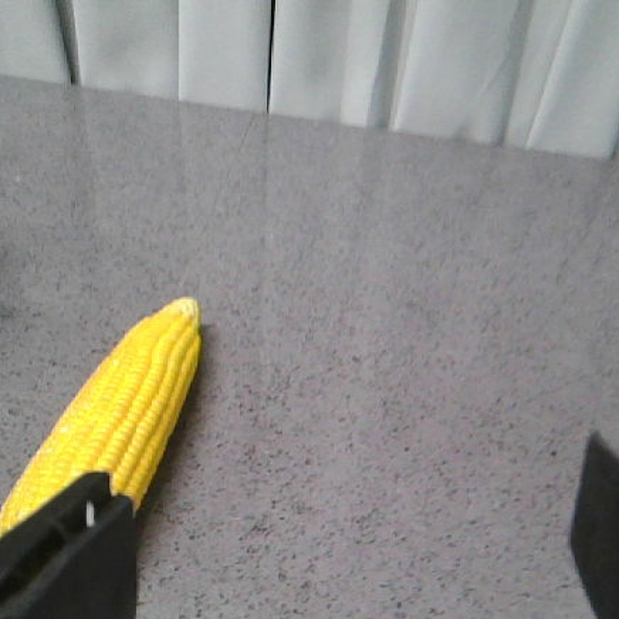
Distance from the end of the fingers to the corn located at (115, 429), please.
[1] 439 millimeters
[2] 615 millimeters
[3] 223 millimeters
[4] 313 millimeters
3
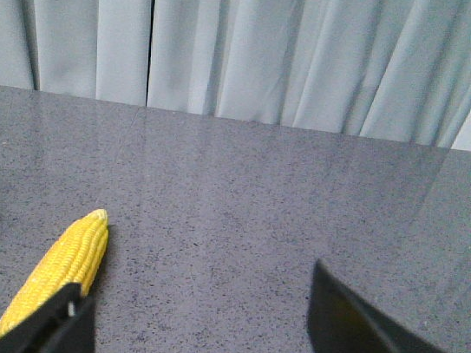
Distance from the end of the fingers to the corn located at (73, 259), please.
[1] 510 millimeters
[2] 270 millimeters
2
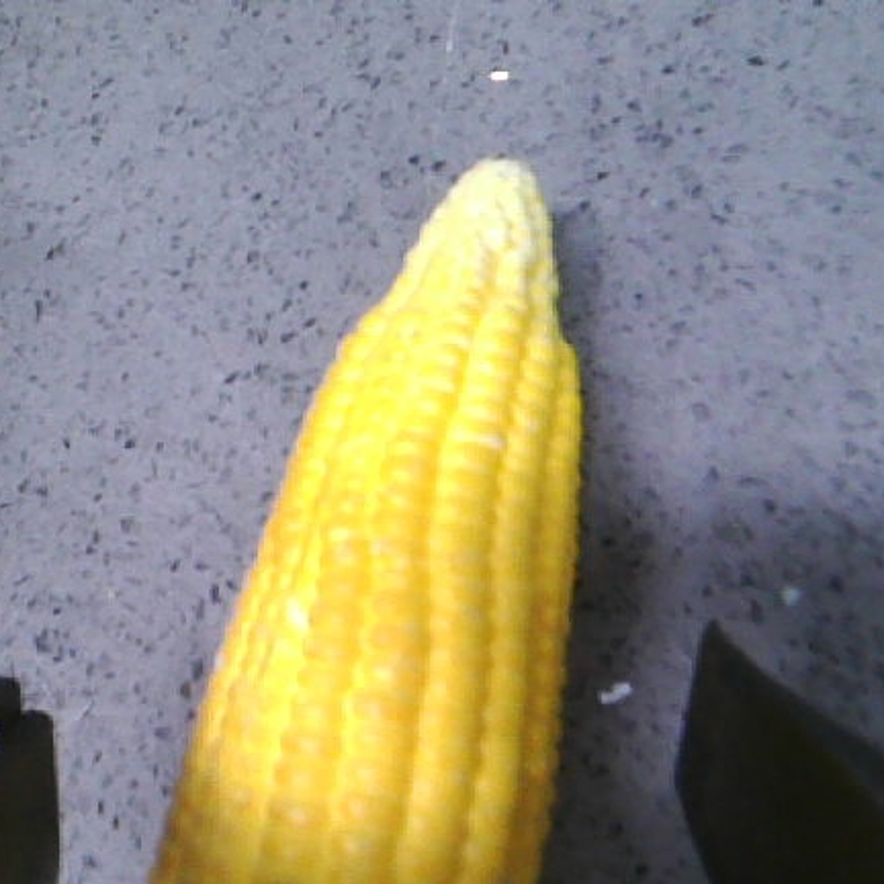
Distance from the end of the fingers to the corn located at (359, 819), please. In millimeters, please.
9 millimeters
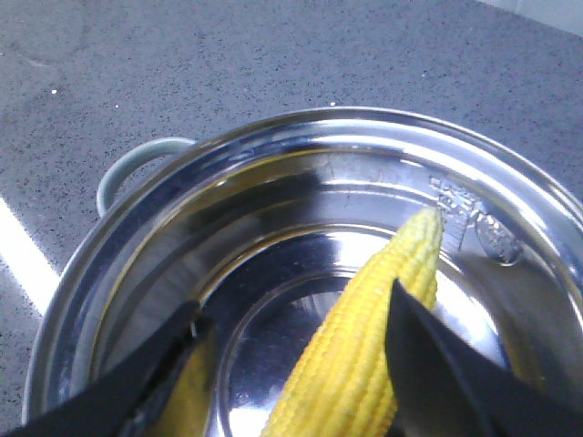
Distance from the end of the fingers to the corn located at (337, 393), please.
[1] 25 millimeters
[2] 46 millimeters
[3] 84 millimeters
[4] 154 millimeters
2
